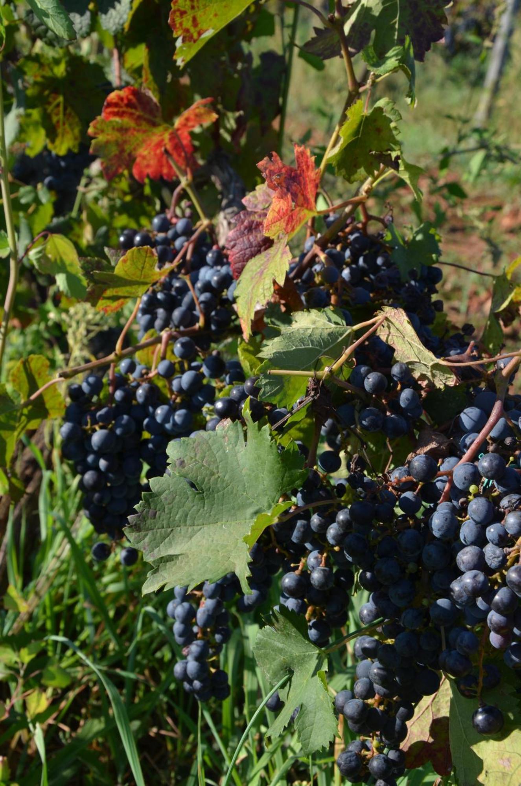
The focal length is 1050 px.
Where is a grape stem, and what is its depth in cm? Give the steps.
Pixel: (187, 184)
Endpoints: (165, 148), (207, 222)
Apparent size = √((207 − 165)² + (222 − 148)²) = 85 px
Physical size ≈ 6.9 cm
Distance from the camera = focal length × physical size / apparent size = 1050 × 6.9 / 85 = 85.2 cm
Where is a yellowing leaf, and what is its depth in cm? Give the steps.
Pixel: (260, 281)
Endpoints: (242, 332), (284, 237)
Apparent size = √((284 − 242)² + (332 − 237)²) = 104 px
Physical size ≈ 7.0 cm
Distance from the camera = focal length × physical size / apparent size = 1050 × 7.0 / 104 = 70.7 cm
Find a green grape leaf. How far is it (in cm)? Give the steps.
Pixel: (212, 504)
Endpoints: (144, 591), (271, 440)
Apparent size = √((271 − 144)² + (591 − 440)²) = 197 px
Physical size ≈ 12.3 cm
Distance from the camera = focal length × physical size / apparent size = 1050 × 12.3 / 197 = 65.6 cm
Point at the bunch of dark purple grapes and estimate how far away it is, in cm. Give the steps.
Pixel: (143, 427)
Endpoints: (82, 490), (216, 353)
Apparent size = √((216 − 82)² + (490 − 353)²) = 192 px
Physical size ≈ 14.2 cm
Distance from the camera = focal length × physical size / apparent size = 1050 × 14.2 / 192 = 77.7 cm
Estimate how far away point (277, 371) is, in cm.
65.6
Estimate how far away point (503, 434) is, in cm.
62.9
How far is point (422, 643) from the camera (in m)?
0.63
